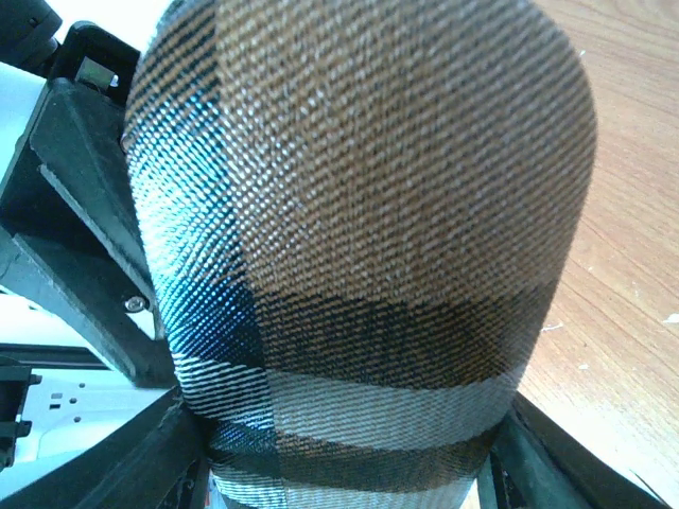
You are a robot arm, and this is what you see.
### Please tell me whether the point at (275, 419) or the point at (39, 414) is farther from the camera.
the point at (39, 414)

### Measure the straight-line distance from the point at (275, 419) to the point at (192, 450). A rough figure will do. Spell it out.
two centimetres

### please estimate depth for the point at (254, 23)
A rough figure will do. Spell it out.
five centimetres

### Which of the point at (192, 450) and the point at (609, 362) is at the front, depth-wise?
the point at (192, 450)

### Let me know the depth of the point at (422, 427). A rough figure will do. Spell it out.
seven centimetres

